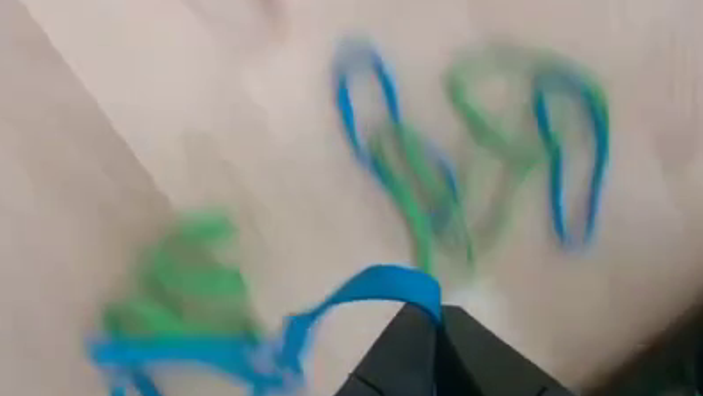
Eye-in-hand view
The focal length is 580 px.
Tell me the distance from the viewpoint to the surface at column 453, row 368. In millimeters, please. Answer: It's about 85 mm away.
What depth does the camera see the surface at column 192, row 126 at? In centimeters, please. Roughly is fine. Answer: Its depth is about 22 cm.
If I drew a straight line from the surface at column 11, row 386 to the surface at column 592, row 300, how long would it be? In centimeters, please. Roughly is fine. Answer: Just about 24 cm.
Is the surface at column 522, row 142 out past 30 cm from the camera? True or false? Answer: False.
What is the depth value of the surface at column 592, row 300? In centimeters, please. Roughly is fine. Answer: The depth is 26 cm.
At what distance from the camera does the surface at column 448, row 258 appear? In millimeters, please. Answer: The depth is 241 mm.
